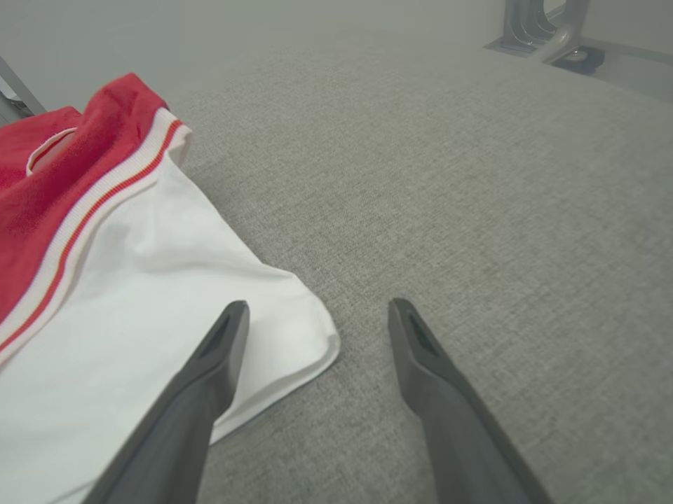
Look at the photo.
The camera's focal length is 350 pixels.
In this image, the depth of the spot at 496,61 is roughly 19.3 cm.
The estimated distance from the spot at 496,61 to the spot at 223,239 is 17.8 cm.
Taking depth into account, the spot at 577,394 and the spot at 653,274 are 4.4 cm apart.
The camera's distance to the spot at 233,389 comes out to 8.0 cm.
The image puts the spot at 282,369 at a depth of 9.6 cm.
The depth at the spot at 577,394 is 8.5 cm.
